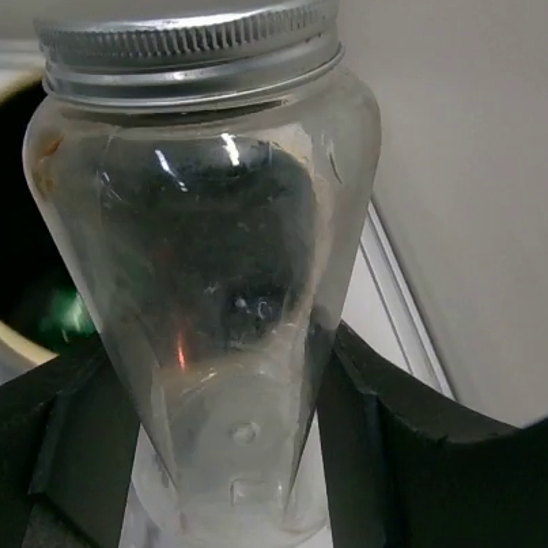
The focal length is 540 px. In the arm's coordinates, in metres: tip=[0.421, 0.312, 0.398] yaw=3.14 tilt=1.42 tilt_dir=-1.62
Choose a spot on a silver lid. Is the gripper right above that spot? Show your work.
Silver lid: at (167, 42)
Spot straight below the gripper: (117, 489)
Gap right in the picture ≈ -0.032 m (as if seen from straight overhead; perspective puts the point's pixel right of the landing spot)
Gap up in the picture ≈ 0.001 m
Picture right, in the arm's axes = (cos(yaw), sin(yaw)) = (cos(3.14), sin(3.14)) = (-1.000, 0.002)
Picture up, in the arm's axes = (-sin(yaw), cos(yaw)) = (-0.002, -1.000)
Move = gap right × picture right + gap up × picture up = -0.032 × (-1.000, 0.002) + 0.001 × (-0.002, -1.000) = (0.032, -0.001) m
New position = tip + move = (0.421, 0.312) + (0.032, -0.001) = (0.453, 0.311) m
Length of the move = √(0.032² + (-0.001)²) = 0.032 m
Lined up (within 0.02 m)? 0.032 ≥ 0.02, so no
